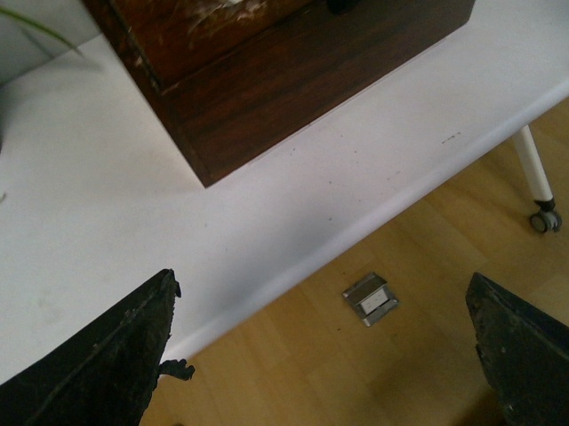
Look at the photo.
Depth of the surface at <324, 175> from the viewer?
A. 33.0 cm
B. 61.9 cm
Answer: A
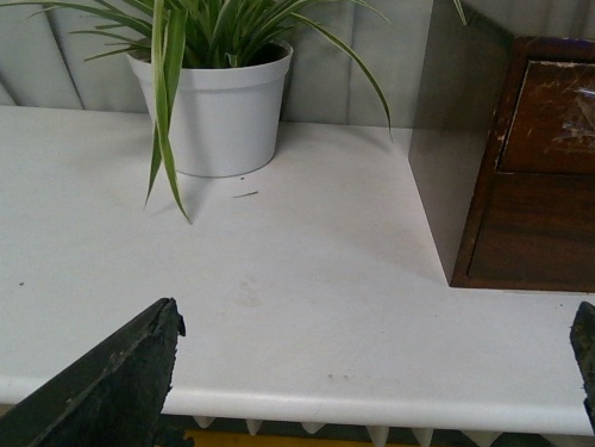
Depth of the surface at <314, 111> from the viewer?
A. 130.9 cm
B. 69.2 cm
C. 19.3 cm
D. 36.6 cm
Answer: B
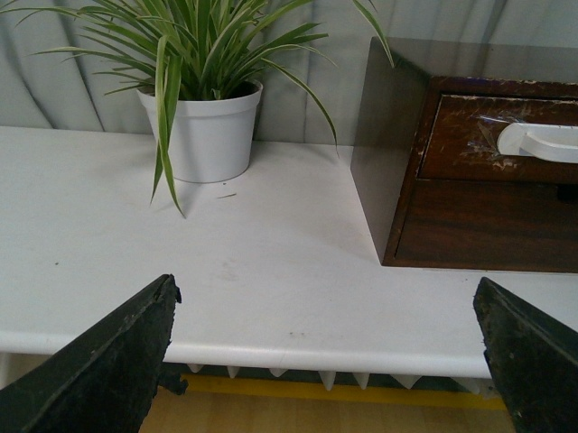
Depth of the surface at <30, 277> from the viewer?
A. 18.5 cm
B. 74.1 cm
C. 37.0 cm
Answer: C
